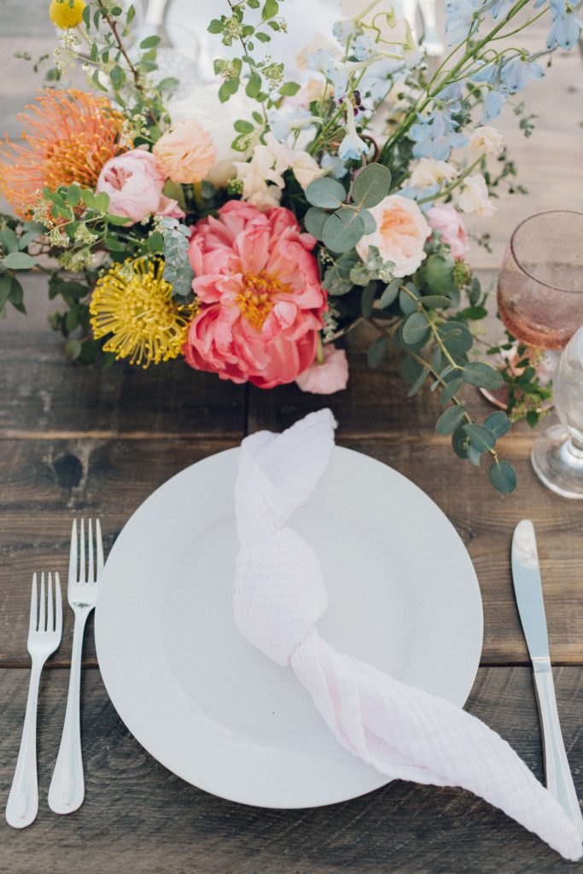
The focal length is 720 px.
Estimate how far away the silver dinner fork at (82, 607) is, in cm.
64.7
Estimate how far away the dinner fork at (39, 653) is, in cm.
64.6
